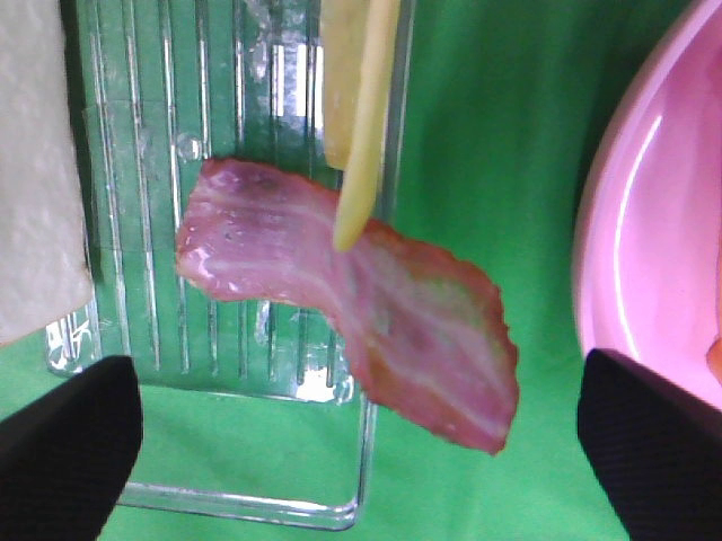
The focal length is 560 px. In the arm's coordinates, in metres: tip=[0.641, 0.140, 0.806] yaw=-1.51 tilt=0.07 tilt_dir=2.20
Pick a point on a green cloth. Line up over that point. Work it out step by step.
Green cloth: pixel (520, 81)
Spot straight below the gripper: (361, 353)
Error right in the image ≈ 0.043 m
Error up in the image ≈ 0.058 m
Image right, in the arm's axes = (cos(yaw), sin(yaw)) = (cos(-1.51), sin(-1.51)) = (0.061, -0.998)
Image up, in the arm's axes = (-sin(yaw), cos(yaw)) = (0.998, 0.061)
Move = error right * image right + error up * image up = 0.043 * (0.061, -0.998) + 0.058 * (0.998, 0.061) = (0.061, -0.039) m
Goal = tip + move = (0.641, 0.140) + (0.061, -0.039) = (0.702, 0.101) m
Length of the move = sqrt(0.061^2 + (-0.039)^2) = 0.072 m
Lined up already (within 0.02 m)? 0.072 >= 0.02, so no
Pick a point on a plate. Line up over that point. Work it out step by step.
Plate: pixel (650, 209)
Spot straight below the gripper: (361, 353)
Error right in the image ≈ 0.084 m
Error up in the image ≈ 0.022 m
Image right, in the arm's axes = (cos(yaw), sin(yaw)) = (cos(-1.51), sin(-1.51)) = (0.061, -0.998)
Image up, in the arm's axes = (-sin(yaw), cos(yaw)) = (0.998, 0.061)
Move = error right * image right + error up * image up = 0.084 * (0.061, -0.998) + 0.022 * (0.998, 0.061) = (0.027, -0.082) m
Goal = tip + move = (0.641, 0.140) + (0.027, -0.082) = (0.668, 0.058) m
Length of the move = sqrt(0.027^2 + (-0.082)^2) = 0.086 m
Lined up already (within 0.02 m)? 0.086 >= 0.02, so no
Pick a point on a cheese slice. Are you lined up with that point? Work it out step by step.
Cheese slice: pixel (46, 282)
Spot straight below the gripper: (361, 353)
Error right in the image ≈ -0.099 m
Error up in the image ≈ -0.005 m (as if seen from straight overhead; perspective puts the point's pixel above the landing spot)
Image right, in the arm's axes = (cos(yaw), sin(yaw)) = (cos(-1.51), sin(-1.51)) = (0.061, -0.998)
Image up, in the arm's axes = (-sin(yaw), cos(yaw)) = (0.998, 0.061)
Move = error right * image right + error up * image up = -0.099 * (0.061, -0.998) + (-0.005) * (0.998, 0.061) = (-0.011, 0.098) m
Goal = tip + move = (0.641, 0.140) + (-0.011, 0.098) = (0.630, 0.238) m
Length of the move = sqrt((-0.011)^2 + 0.098^2) = 0.099 m
Lined up (within 0.02 m)? 0.099 >= 0.02, so no
